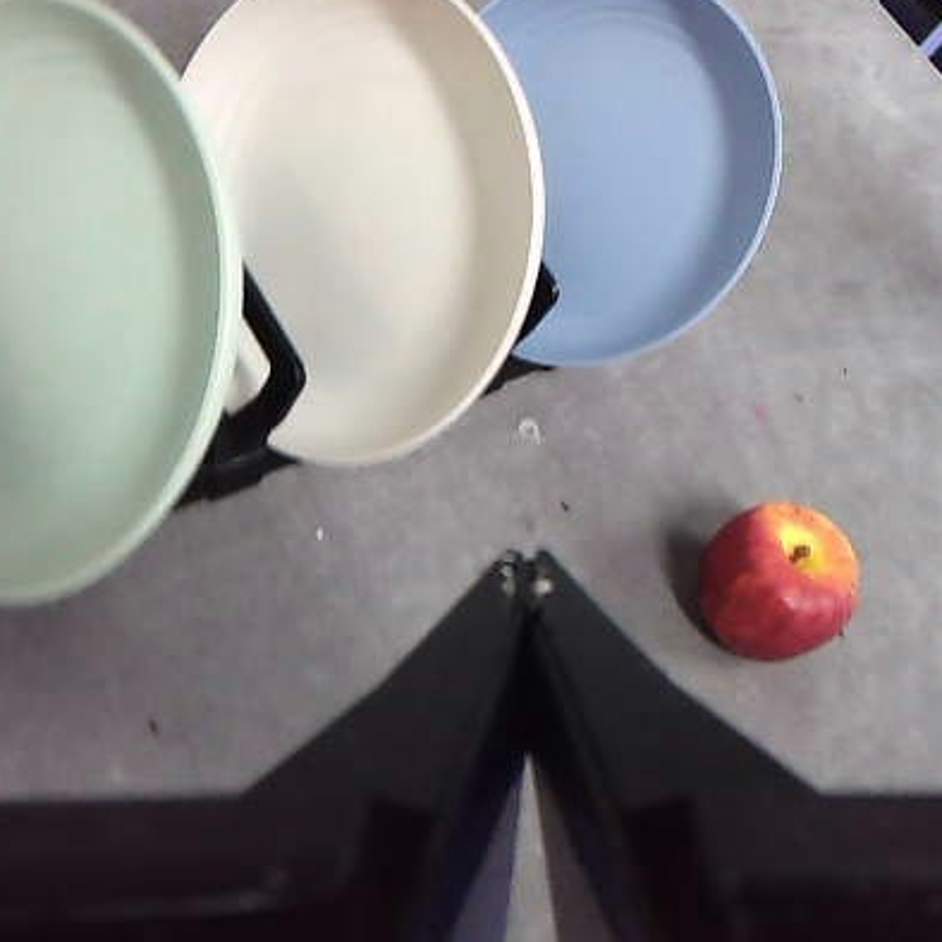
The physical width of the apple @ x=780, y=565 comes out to 0.072m.
